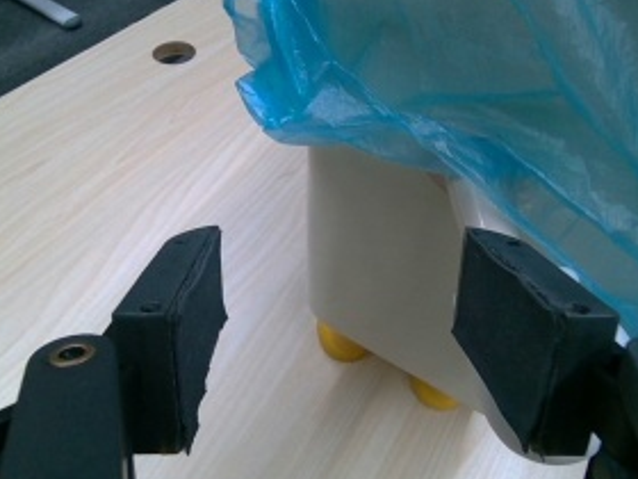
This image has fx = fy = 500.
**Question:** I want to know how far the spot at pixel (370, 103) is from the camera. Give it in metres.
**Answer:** 0.132 metres or so.

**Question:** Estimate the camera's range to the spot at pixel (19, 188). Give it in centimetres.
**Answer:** Roughly 42.0 centimetres from the viewpoint.

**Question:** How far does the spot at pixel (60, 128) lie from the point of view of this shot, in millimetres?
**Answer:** Roughly 472 millimetres from the viewpoint.

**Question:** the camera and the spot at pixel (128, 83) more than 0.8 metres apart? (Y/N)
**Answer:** N

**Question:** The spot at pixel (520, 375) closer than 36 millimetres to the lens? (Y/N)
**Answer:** N

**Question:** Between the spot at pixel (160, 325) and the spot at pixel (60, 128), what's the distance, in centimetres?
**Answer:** About 47.5 centimetres.

